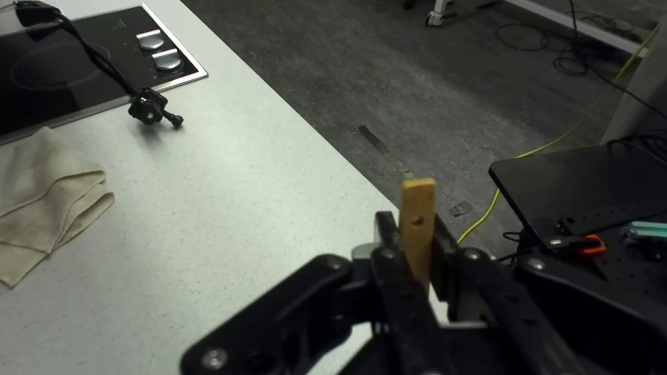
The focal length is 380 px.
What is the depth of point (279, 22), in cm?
254.9
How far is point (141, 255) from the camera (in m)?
0.40
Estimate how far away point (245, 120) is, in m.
0.55
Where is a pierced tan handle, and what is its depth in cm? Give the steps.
Position in the image: (418, 194)
Opposite edges: (401, 235), (432, 236)
Span in the image = √((432 - 401)² + (236 - 235)²) = 31 px
Physical span ≈ 1.2 cm
Distance = focal length · physical span / span in the image = 380 · 1.2 / 31 = 14.7 cm
